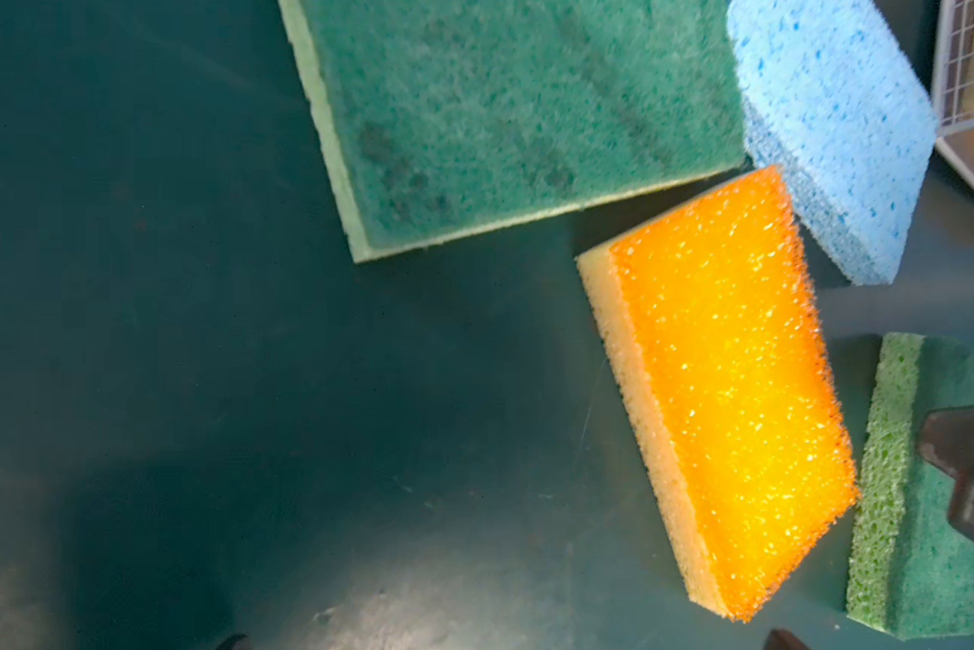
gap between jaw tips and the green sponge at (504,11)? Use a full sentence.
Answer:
The green sponge at (504,11) lies roughly 0.116 m from the fingertips.
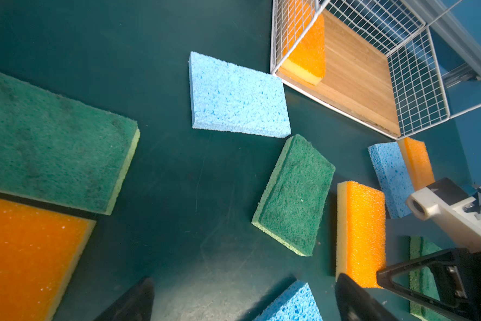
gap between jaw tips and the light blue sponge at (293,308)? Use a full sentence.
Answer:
The light blue sponge at (293,308) lies roughly 0.115 m from the fingertips.
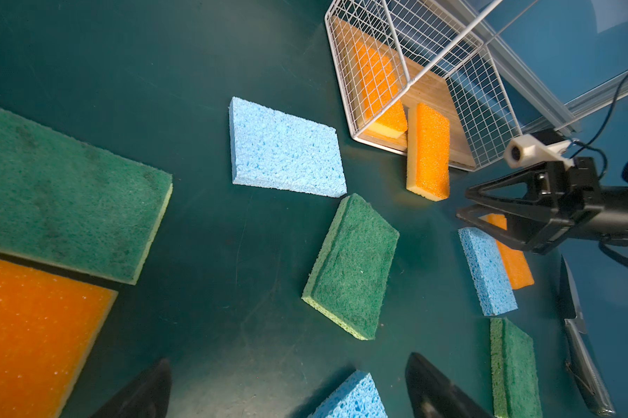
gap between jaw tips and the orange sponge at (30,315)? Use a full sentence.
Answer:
The orange sponge at (30,315) lies roughly 0.126 m from the fingertips.
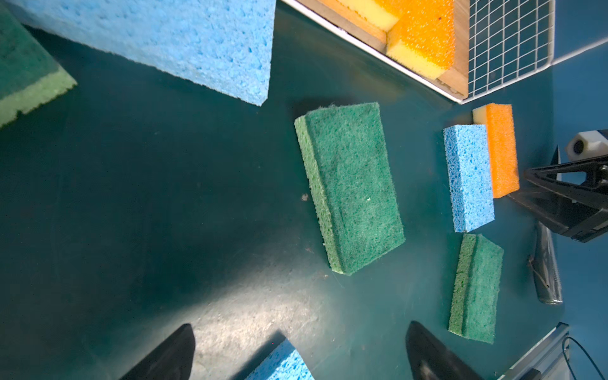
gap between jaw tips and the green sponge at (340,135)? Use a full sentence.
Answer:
The green sponge at (340,135) lies roughly 0.115 m from the fingertips.
